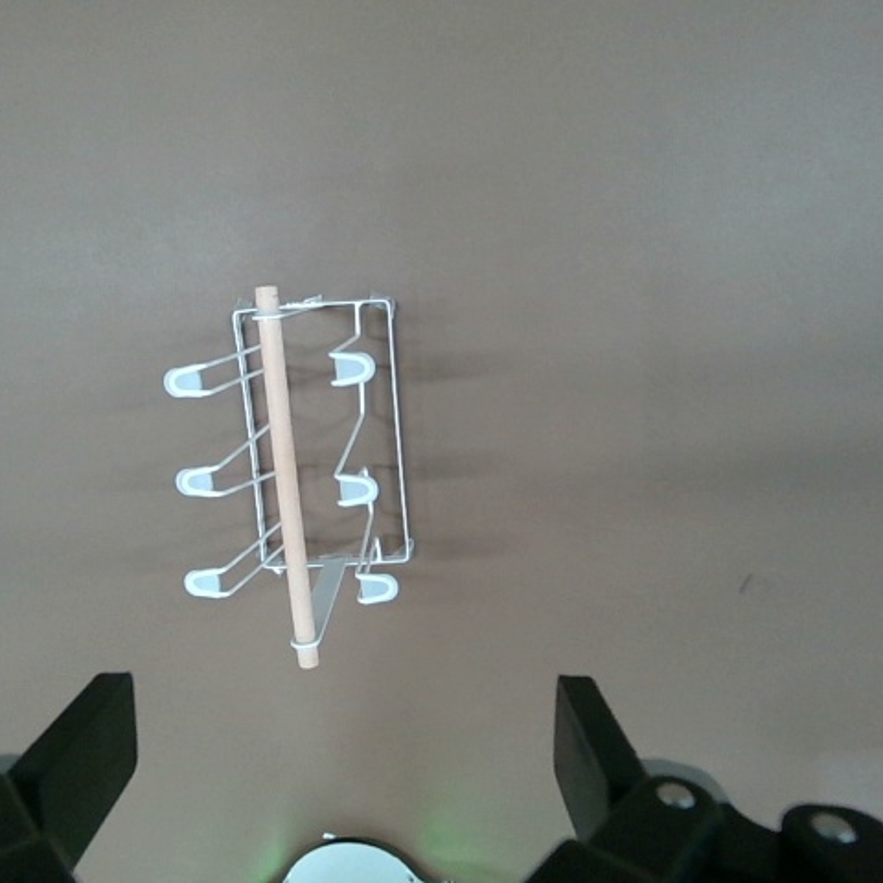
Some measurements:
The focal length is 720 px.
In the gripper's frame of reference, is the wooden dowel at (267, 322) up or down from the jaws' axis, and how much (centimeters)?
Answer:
The gripper should go 11.4 centimeters up.
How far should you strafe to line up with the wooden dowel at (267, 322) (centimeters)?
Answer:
Probably 6.3 centimeters left.
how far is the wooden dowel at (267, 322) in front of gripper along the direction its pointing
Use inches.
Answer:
The wooden dowel at (267, 322): 10.7 inches.
